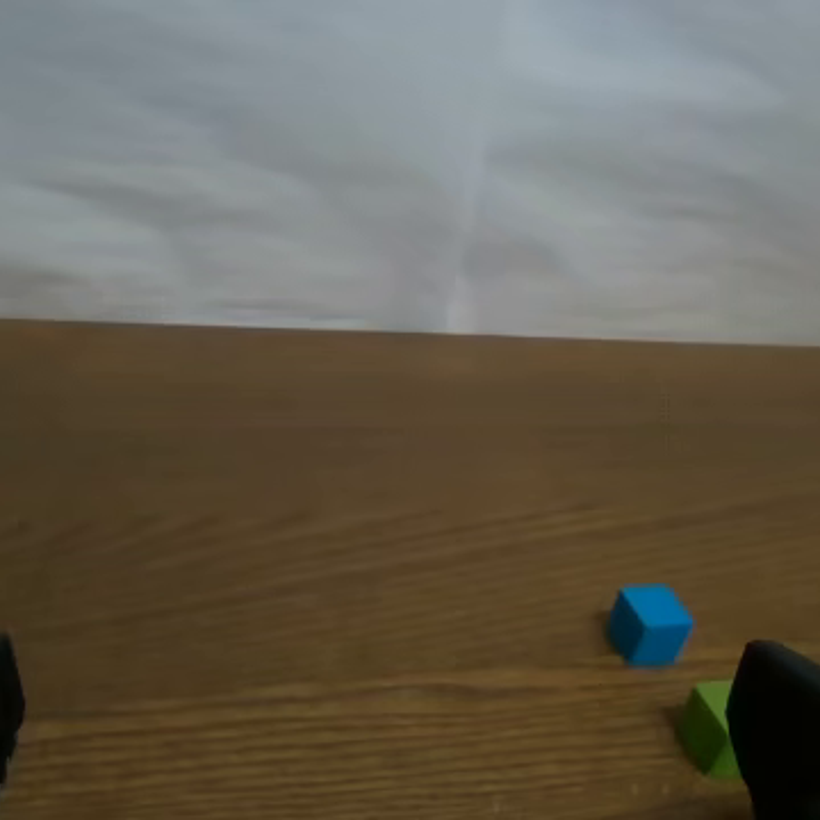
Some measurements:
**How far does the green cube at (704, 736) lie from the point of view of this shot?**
around 30.8cm

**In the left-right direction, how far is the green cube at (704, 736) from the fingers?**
13.3cm to the right

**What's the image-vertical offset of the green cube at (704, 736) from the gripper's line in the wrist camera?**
18.6cm down

